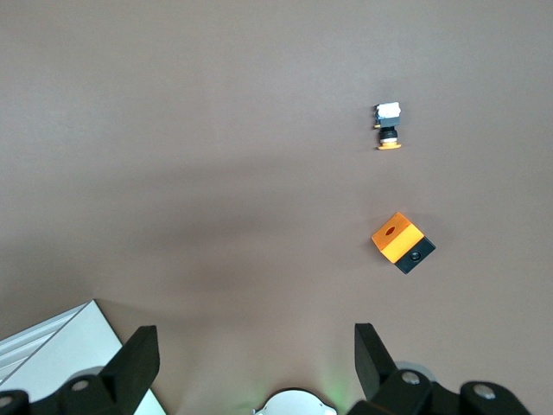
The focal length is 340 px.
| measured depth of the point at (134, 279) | 69 cm |
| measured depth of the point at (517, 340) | 70 cm |
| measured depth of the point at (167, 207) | 65 cm |
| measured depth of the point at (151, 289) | 69 cm |
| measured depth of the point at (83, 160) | 63 cm |
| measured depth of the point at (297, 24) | 55 cm |
